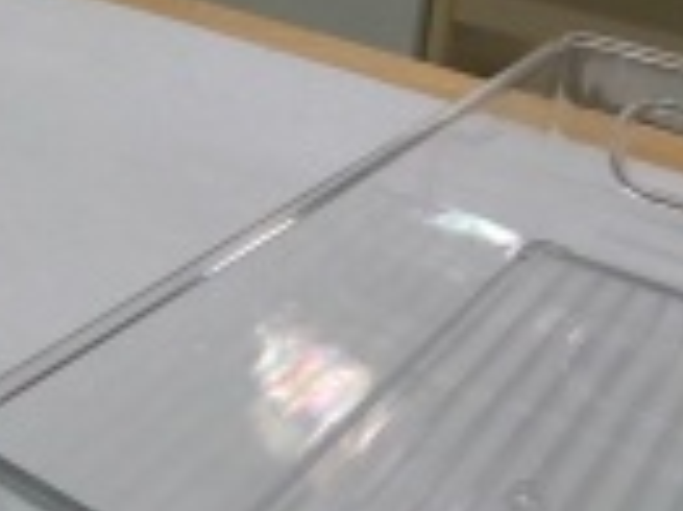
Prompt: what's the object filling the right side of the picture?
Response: it's a clear plastic bin or tray with a ridged bottom.

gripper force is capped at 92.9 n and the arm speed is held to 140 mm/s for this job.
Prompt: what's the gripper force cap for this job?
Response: the gripper force is capped at 92.9 n.

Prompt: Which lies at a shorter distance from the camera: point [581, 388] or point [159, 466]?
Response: Point [159, 466]

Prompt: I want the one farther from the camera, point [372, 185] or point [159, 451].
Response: Point [372, 185]

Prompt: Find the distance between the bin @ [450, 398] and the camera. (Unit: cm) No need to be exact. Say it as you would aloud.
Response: Thirty centimetres

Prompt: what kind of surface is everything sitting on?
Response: it's a flat, pale white or grey surface with a light wood edge.

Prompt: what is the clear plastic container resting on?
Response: on the pale tabletop

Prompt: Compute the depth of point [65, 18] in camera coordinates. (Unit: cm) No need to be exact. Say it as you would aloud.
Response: Fifty-four centimetres

